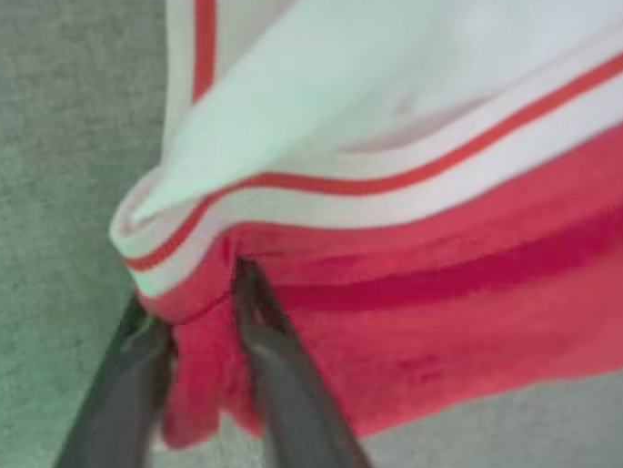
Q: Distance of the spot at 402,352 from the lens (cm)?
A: 13 centimetres
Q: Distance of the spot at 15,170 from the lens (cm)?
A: 8 centimetres
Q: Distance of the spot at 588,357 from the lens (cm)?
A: 16 centimetres
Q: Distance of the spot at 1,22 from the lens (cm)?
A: 6 centimetres
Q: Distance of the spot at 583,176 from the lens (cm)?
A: 12 centimetres
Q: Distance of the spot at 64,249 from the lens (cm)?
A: 9 centimetres
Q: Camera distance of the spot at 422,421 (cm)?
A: 15 centimetres
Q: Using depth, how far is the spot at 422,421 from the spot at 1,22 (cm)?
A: 15 centimetres
